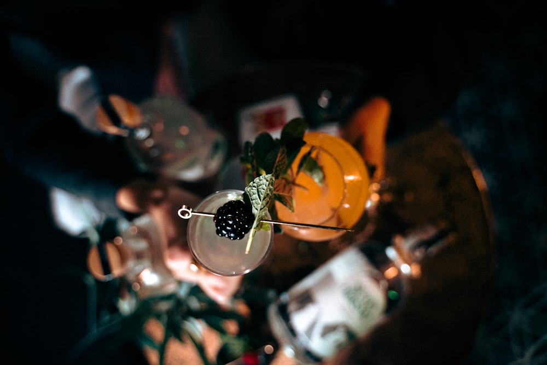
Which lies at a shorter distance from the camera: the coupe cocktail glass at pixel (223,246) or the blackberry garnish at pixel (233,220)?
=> blackberry garnish
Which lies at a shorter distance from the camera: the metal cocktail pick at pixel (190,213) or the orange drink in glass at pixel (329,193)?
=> metal cocktail pick
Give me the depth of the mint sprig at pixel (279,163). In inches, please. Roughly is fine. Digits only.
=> 10
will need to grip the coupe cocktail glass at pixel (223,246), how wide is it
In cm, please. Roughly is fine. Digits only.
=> 6
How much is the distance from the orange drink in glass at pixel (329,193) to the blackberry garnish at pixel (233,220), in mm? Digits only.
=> 91
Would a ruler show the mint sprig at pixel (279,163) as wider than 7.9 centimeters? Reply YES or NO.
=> NO
